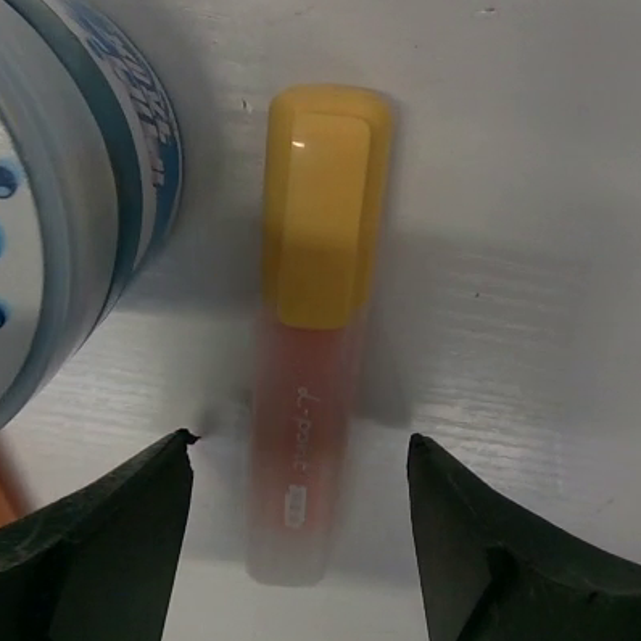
will need to grip the orange pen located at 330,132, how wide is it
Measure in centimeters. Number only.
=> 2.1
Estimate depth: the orange pen located at 330,132. Measure in centimeters. Number only.
=> 11.4
